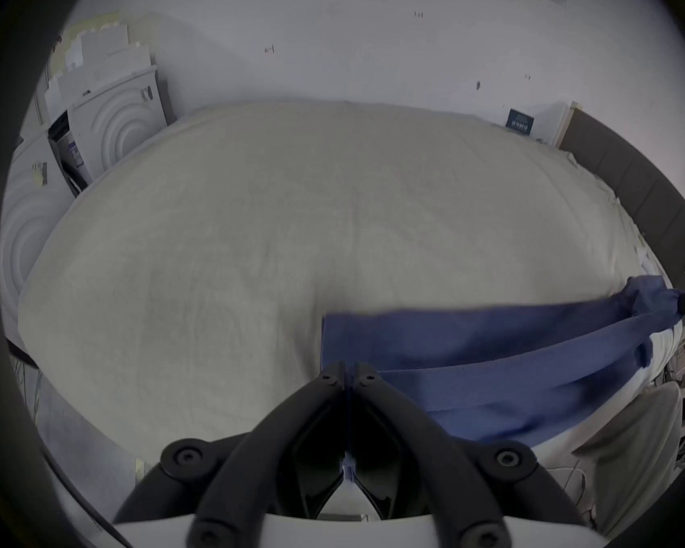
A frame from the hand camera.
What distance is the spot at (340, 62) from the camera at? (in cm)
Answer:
71.8 centimeters
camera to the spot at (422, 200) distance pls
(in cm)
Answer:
33.5 centimeters
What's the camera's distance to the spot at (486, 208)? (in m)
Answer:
0.340 meters
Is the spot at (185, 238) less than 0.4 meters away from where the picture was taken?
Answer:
yes
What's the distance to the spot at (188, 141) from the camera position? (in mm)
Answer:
508 millimeters
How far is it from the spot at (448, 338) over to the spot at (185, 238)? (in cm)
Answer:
35.3 centimeters
